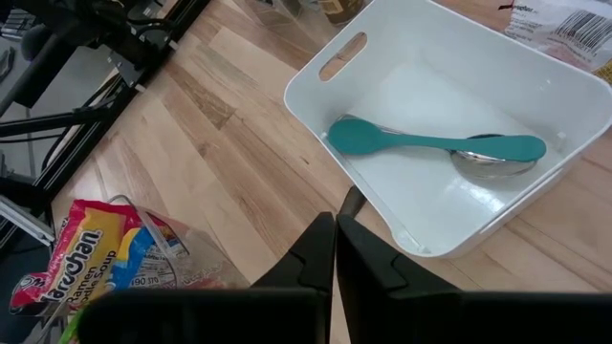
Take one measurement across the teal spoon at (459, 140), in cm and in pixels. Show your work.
True size ≈ 17.7 cm
Opposite edges: (328, 134), (544, 144)
Size in the image = sqrt((544 - 328)^2 + (144 - 134)^2) = 216 px
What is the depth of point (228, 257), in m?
0.350
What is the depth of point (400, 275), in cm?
6.3
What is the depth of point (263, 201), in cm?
35.4
